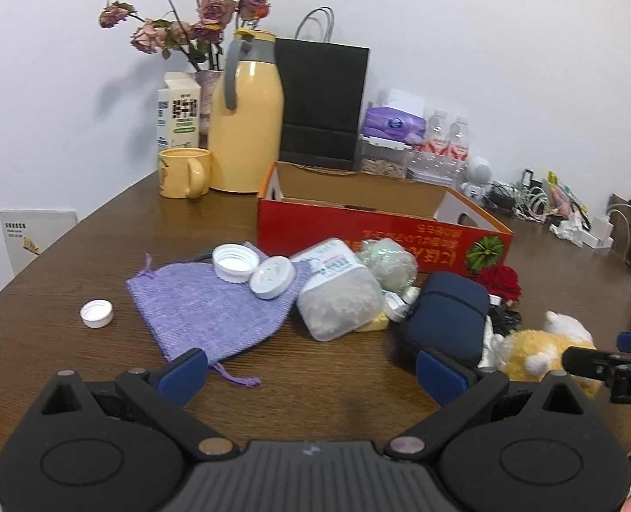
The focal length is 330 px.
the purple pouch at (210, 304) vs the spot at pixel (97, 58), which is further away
Seen from the camera, of the purple pouch at (210, 304) and the spot at pixel (97, 58) the further one is the spot at pixel (97, 58).
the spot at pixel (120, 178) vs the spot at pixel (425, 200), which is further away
Seen from the camera, of the spot at pixel (120, 178) and the spot at pixel (425, 200) the further one is the spot at pixel (120, 178).
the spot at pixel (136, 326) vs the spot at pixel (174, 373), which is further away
Seen from the camera, of the spot at pixel (136, 326) and the spot at pixel (174, 373) the further one is the spot at pixel (136, 326).
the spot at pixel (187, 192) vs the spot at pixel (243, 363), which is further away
Seen from the camera, of the spot at pixel (187, 192) and the spot at pixel (243, 363) the further one is the spot at pixel (187, 192).
